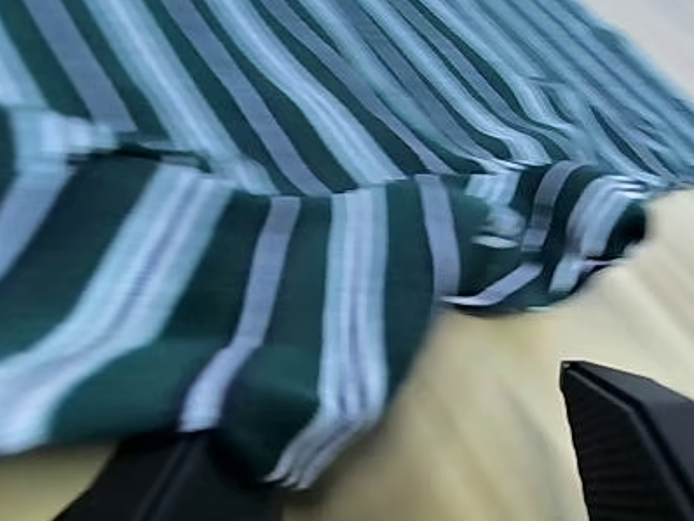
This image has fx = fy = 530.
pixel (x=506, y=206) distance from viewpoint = 16.4 cm
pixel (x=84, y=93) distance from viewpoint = 15.0 cm
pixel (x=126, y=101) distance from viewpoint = 15.2 cm
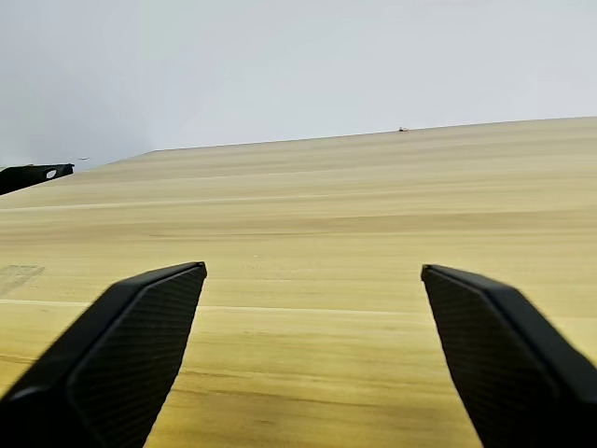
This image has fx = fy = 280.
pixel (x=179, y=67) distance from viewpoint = 60.9 cm
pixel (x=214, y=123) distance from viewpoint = 65.5 cm
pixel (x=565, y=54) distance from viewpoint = 48.8 cm
